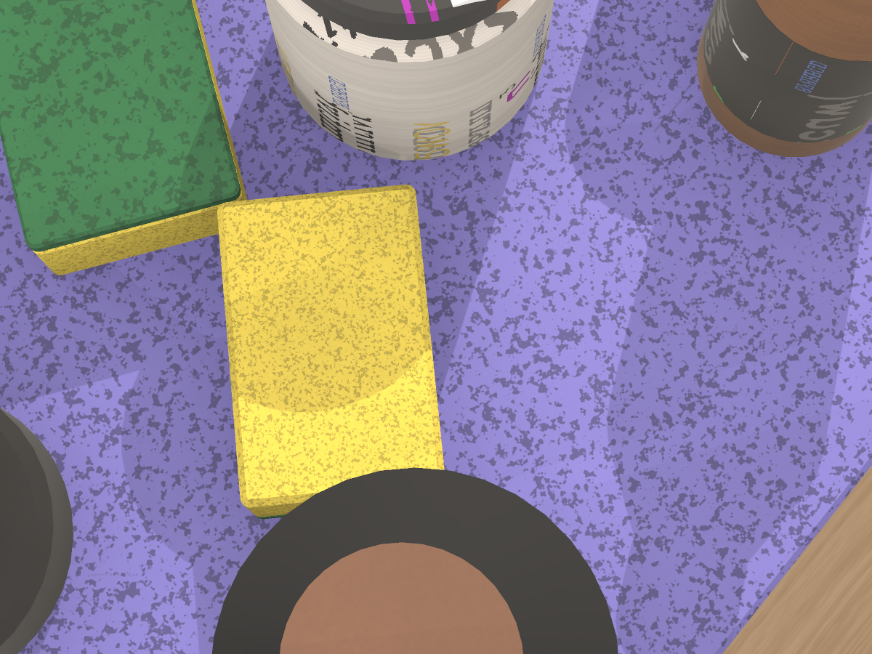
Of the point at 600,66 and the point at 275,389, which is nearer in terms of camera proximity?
the point at 275,389

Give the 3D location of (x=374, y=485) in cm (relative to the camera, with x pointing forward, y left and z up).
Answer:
(33.0, 1.1, -2.9)

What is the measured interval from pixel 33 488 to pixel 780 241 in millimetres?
231

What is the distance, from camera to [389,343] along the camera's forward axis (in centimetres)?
49.4

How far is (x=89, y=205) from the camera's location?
1.651 feet

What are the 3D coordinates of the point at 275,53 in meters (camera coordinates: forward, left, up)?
(0.550, 0.049, 0.084)

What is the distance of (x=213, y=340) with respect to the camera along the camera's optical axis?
1.748 ft

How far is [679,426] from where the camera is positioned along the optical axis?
527 millimetres

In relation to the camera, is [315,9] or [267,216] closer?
[315,9]

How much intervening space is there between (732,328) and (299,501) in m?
0.14

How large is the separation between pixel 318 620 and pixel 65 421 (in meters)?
0.32

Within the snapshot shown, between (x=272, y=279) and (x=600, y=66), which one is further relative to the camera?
(x=600, y=66)

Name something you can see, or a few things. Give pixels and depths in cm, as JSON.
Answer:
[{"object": "sponge", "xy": [326, 341], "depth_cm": 49.4}]

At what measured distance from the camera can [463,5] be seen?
435 mm

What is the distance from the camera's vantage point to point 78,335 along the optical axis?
533 mm

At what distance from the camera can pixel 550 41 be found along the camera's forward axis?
55.1 cm

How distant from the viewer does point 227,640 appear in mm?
324

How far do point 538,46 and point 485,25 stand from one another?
55 millimetres
